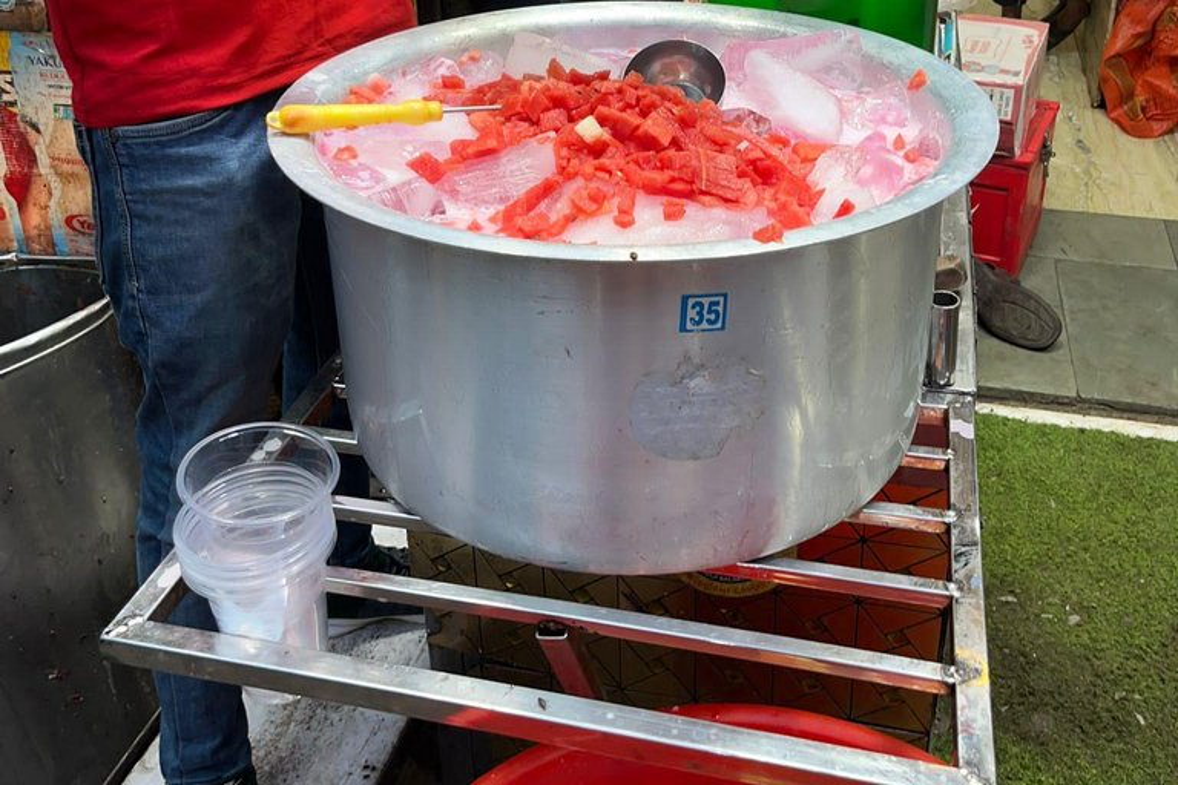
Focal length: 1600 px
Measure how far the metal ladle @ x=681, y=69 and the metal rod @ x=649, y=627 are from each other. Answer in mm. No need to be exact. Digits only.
465
